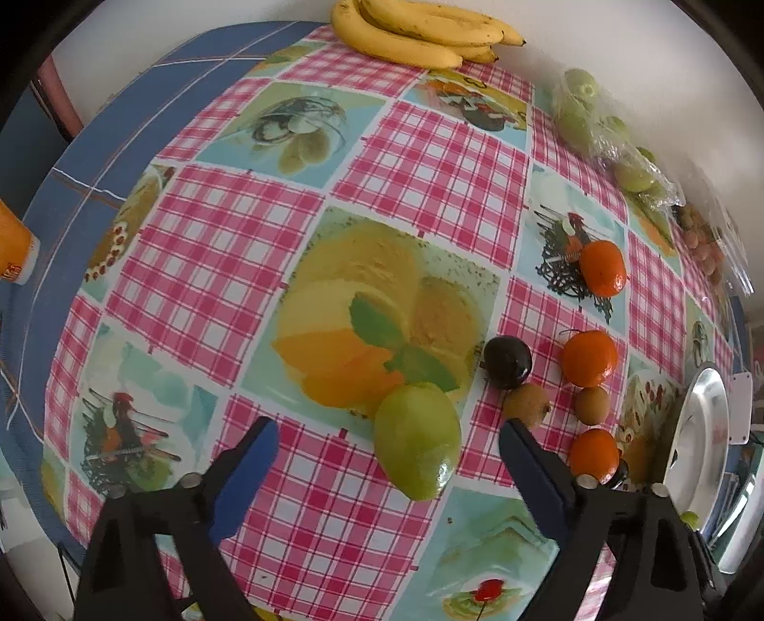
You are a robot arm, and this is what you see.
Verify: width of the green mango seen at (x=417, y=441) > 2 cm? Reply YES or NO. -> YES
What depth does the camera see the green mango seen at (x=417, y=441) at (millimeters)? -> The camera is separated from the green mango seen at (x=417, y=441) by 111 mm.
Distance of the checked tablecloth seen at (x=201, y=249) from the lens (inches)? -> The range from the camera to the checked tablecloth seen at (x=201, y=249) is 5.7 in.
